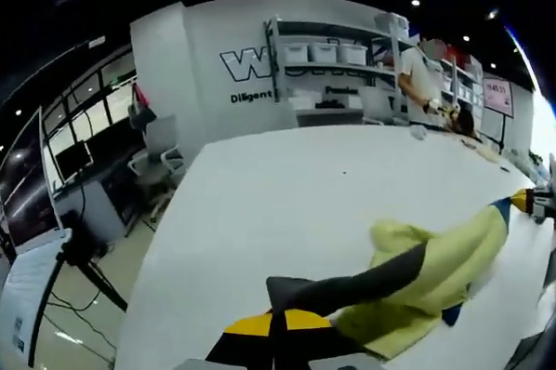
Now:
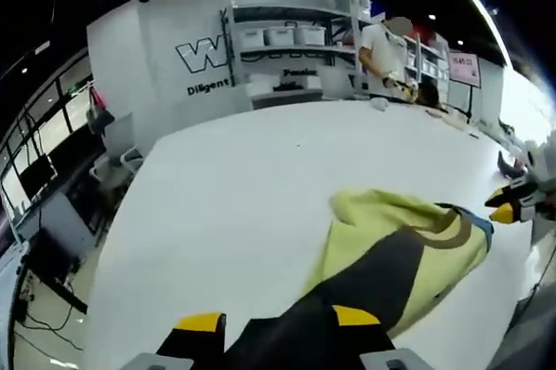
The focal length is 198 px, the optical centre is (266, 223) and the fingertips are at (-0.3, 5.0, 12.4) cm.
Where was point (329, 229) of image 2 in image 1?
[371, 260]
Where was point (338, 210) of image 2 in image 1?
[379, 243]
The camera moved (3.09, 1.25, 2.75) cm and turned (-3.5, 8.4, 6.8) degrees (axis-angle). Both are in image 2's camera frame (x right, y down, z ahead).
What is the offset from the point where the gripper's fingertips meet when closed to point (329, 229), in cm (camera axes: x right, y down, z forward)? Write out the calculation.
Match in image 1: (371, 260)
Lens distortion: too large to triangulate
Depth ≈ 23.9 cm
Right of the camera ≈ 7.9 cm
Down from the camera ≈ 0.7 cm
Offset = (right, down, depth) - fingertips = (7.9, 0.7, 23.9) - (-0.3, 5.0, 12.4) = (8.2, -4.3, 11.5) cm
Would the fingertips close on that exact spot? no
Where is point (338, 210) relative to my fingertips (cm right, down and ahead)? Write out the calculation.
Match in image 1: (379, 243)
Lens distortion: too large to triangulate
Depth ≈ 27.5 cm
Right of the camera ≈ 10.5 cm
Down from the camera ≈ -1.9 cm
Offset = (right, down, depth) - fingertips = (10.5, -1.9, 27.5) - (-0.3, 5.0, 12.4) = (10.8, -6.9, 15.1) cm
Would the fingertips close on that exact spot? no
